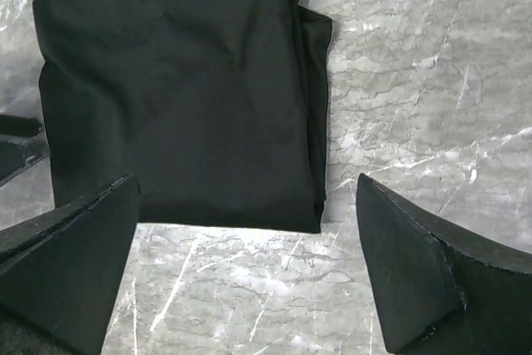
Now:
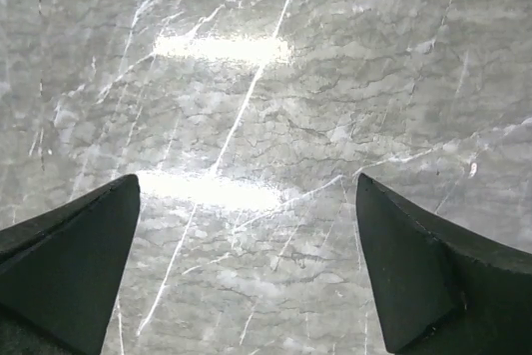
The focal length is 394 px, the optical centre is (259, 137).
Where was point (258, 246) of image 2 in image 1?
[270, 245]
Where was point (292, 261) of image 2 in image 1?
[302, 260]
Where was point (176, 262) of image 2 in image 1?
[191, 259]
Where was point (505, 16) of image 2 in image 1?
[502, 36]
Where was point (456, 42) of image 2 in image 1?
[457, 58]
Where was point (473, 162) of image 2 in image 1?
[473, 169]
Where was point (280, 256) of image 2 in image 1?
[291, 255]
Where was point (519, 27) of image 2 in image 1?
[514, 46]
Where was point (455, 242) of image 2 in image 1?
on the gripper
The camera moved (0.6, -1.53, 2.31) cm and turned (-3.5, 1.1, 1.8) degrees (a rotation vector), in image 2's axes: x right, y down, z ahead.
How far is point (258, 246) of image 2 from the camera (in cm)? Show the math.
Match in image 1: (270, 245)
Lens distortion: small
Without the rotation = (270, 245) rotated by (3.5, -1.1, -1.8) degrees = (265, 219)
Parallax in y = 219 - 246 = -27 px
Pixels from centre = 219 - 137 = 82 px
Depth = (focal length * move down - pixels from centre * move ahead) / parallax = (394 * (-1.53) - 82 * 2.31) / (-27) = (-602.82 - 189.42) / (-27) = -792.24 / (-27) = 29.3 cm
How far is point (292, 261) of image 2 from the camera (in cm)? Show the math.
Match in image 1: (302, 260)
Lens distortion: small
Without the rotation = (302, 260) rotated by (3.5, -1.1, -1.8) degrees = (297, 233)
Parallax in y = 233 - 261 = -28 px
Pixels from centre = 233 - 137 = 96 px
Depth = (focal length * move down - pixels from centre * move ahead) / parallax = (394 * (-1.53) - 96 * 2.31) / (-28) = (-602.82 - 221.76) / (-28) = -824.58 / (-28) = 29.4 cm
